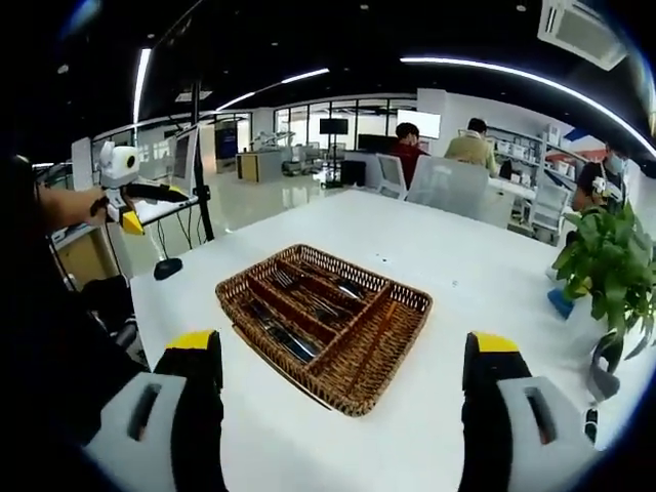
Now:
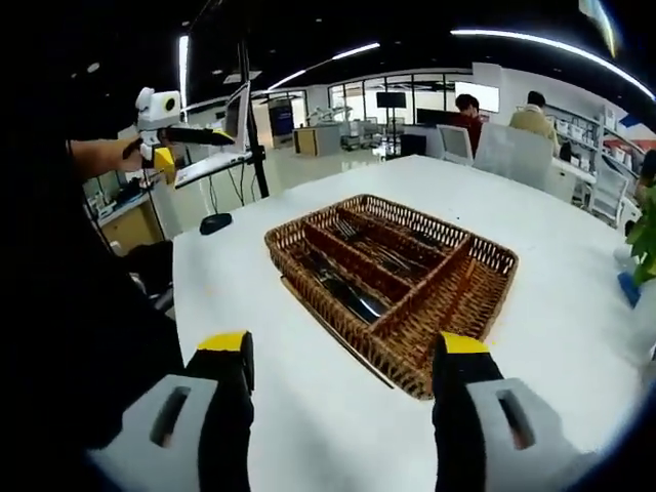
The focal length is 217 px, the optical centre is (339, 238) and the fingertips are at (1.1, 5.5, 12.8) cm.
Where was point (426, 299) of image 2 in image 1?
[351, 340]
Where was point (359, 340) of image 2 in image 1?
[299, 376]
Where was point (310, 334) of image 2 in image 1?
[261, 371]
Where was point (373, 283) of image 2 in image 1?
[308, 329]
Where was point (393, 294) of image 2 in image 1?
[324, 338]
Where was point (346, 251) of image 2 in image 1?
[284, 303]
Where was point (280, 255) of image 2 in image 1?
[229, 306]
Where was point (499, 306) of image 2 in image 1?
[413, 341]
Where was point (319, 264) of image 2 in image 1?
[262, 314]
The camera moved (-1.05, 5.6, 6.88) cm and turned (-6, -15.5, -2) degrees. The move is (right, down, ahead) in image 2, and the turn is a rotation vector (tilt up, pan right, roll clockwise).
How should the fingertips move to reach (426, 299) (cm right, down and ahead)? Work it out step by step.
Match in image 1: (351, 340)
Lens distortion: too large to triangulate
Depth by eye ≈ 26.6 cm
Right of the camera ≈ 11.8 cm
Down from the camera ≈ 8.2 cm
Offset = (right, down, depth) − fingertips = (11.8, 8.2, 26.6) − (1.1, 5.5, 12.8) = (10.7, 2.7, 13.8) cm
Is that point where the fingertips would close? no
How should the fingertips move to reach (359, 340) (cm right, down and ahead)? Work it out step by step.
Match in image 1: (299, 376)
Lens distortion: too large to triangulate
Depth by eye ≈ 20.8 cm
Right of the camera ≈ 2.1 cm
Down from the camera ≈ 10.7 cm
Offset = (right, down, depth) − fingertips = (2.1, 10.7, 20.8) − (1.1, 5.5, 12.8) = (1.0, 5.2, 8.0) cm
Is that point where the fingertips would close? no
